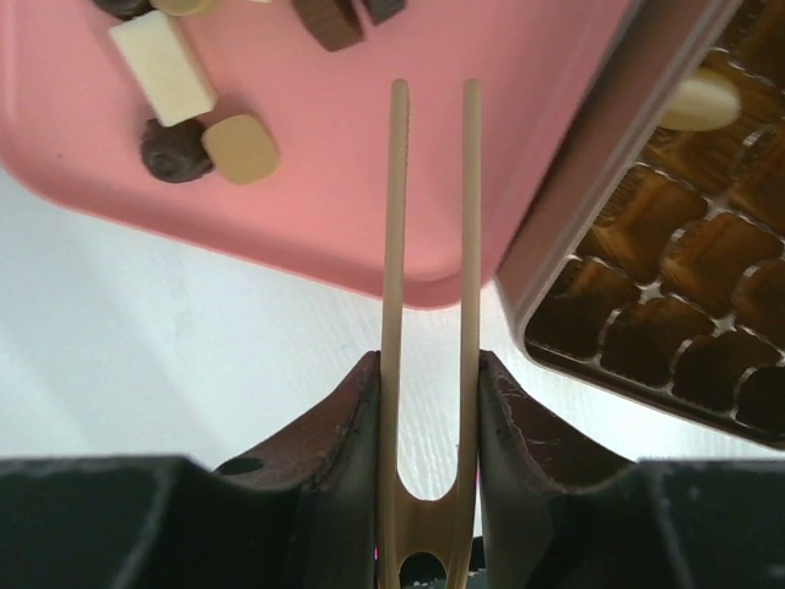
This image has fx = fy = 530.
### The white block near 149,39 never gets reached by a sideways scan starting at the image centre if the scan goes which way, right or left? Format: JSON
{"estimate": "right"}

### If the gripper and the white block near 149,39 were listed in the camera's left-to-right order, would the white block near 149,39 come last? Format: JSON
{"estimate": "no"}

